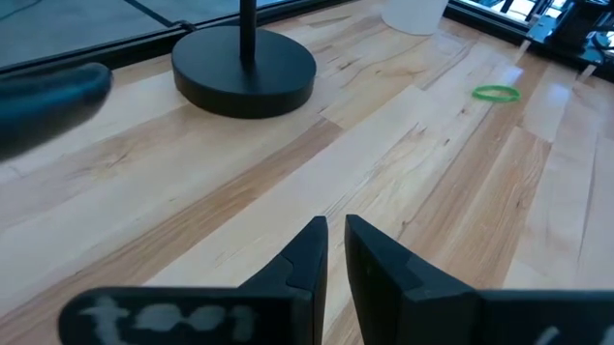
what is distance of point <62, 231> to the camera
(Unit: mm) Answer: Roughly 202 mm from the viewpoint.
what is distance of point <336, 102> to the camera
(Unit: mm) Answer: Roughly 354 mm from the viewpoint.
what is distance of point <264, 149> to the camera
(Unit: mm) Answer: Roughly 284 mm from the viewpoint.
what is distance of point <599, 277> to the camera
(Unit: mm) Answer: Roughly 240 mm from the viewpoint.
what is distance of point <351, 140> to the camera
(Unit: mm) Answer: Roughly 312 mm from the viewpoint.
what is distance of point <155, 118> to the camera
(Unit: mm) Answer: Roughly 290 mm from the viewpoint.
